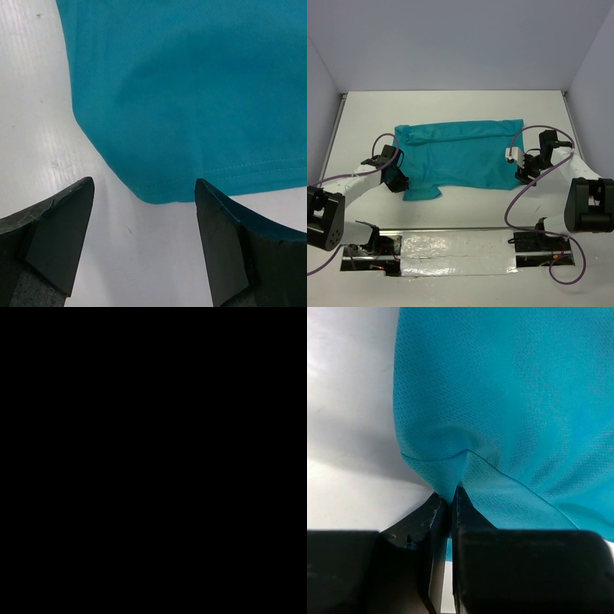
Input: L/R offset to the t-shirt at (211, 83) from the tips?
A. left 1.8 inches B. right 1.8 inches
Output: B. right 1.8 inches
